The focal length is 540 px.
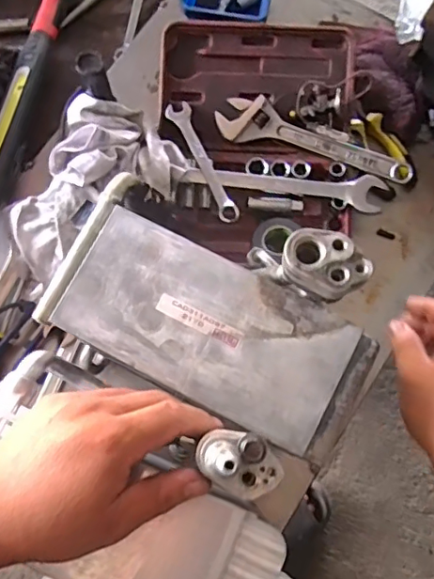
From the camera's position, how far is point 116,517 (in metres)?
0.308

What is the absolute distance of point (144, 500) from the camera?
31.6 centimetres

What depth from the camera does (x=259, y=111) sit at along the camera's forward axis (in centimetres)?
66.0

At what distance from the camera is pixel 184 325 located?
0.382 m

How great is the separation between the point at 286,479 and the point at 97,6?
2.273 ft

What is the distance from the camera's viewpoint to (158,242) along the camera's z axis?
395 mm

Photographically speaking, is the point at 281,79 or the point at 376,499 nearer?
the point at 281,79

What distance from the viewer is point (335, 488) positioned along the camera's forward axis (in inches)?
51.21

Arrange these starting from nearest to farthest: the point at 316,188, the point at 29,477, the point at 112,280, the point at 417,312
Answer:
1. the point at 29,477
2. the point at 112,280
3. the point at 417,312
4. the point at 316,188

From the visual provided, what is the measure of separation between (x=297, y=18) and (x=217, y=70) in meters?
0.165

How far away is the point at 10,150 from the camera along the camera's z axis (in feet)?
2.213

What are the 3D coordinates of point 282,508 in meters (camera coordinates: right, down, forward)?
(0.070, 0.236, 0.573)

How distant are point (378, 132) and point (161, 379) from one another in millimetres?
465

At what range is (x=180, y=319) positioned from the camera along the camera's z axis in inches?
15.07

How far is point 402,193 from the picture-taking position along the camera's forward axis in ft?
2.210

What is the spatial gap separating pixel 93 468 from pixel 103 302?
0.128 m

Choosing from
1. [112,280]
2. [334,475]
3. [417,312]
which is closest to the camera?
[112,280]

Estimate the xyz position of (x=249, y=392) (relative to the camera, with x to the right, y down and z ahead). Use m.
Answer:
(0.022, 0.071, 0.370)

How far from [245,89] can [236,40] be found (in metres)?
0.059

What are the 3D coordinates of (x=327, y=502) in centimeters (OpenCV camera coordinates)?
(26.2, 50.5, 126.2)

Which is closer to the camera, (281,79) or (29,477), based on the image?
(29,477)

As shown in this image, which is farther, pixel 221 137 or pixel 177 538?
pixel 221 137

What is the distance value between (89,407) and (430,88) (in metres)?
0.571
